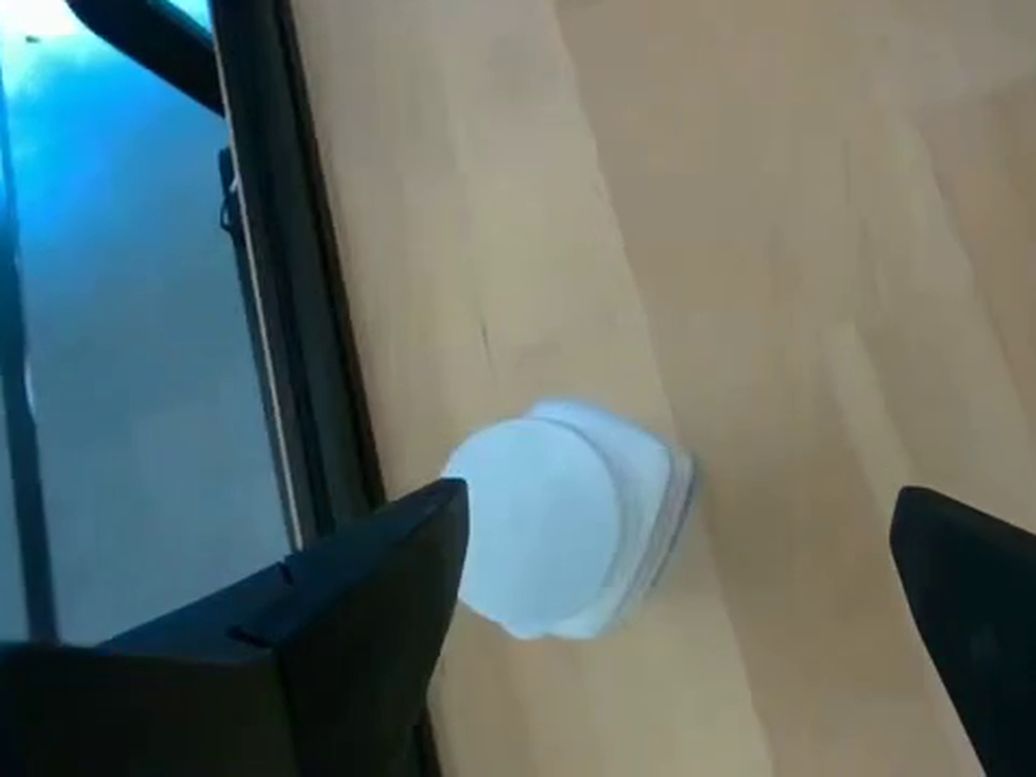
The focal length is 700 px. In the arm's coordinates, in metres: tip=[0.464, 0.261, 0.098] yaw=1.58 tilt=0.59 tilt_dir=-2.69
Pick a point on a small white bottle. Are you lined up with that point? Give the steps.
Small white bottle: pixel (564, 525)
Spot straight below the gripper: (748, 519)
Gap right in the picture ≈ -0.025 m
Gap up in the picture ≈ -0.002 m
Picture right, in the arm's axes = (cos(yaw), sin(yaw)) = (cos(1.58), sin(1.58)) = (-0.009, 1.000)
Picture up, in the arm's axes = (-sin(yaw), cos(yaw)) = (-1.000, -0.009)
Move = gap right · picture right + gap up · picture up = -0.025 · (-0.009, 1.000) + (-0.002) · (-1.000, -0.009) = (0.002, -0.025) m
Target = tip + move = (0.464, 0.261) + (0.002, -0.025) = (0.466, 0.236) m
Length of the move = √(0.002² + (-0.025)²) = 0.025 m
Lined up (within 0.02 m)? 0.025 ≥ 0.02, so no
